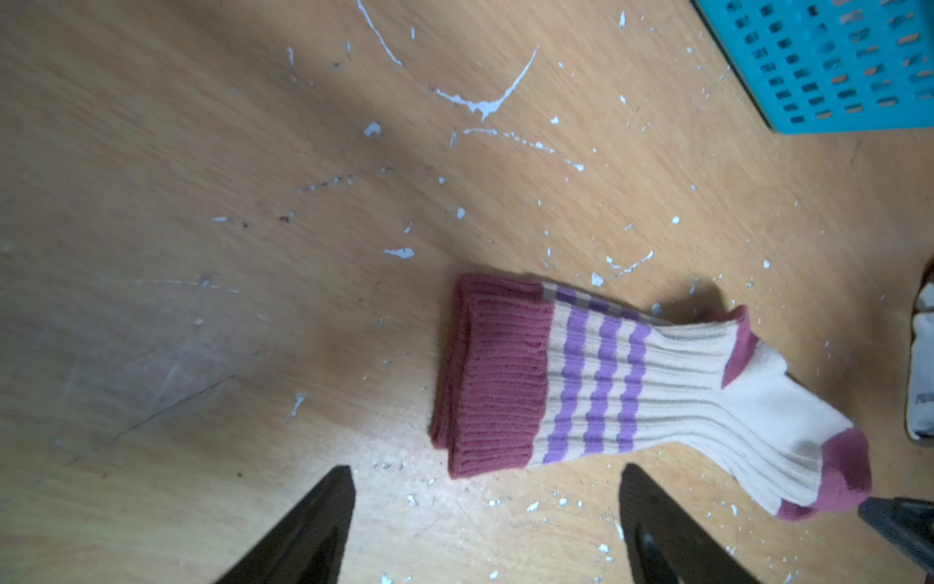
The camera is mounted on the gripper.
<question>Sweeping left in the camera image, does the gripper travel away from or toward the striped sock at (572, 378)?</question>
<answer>Away from</answer>
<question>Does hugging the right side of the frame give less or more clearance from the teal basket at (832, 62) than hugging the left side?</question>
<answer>Less</answer>
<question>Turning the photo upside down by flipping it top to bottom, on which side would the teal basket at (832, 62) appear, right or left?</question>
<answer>Right</answer>
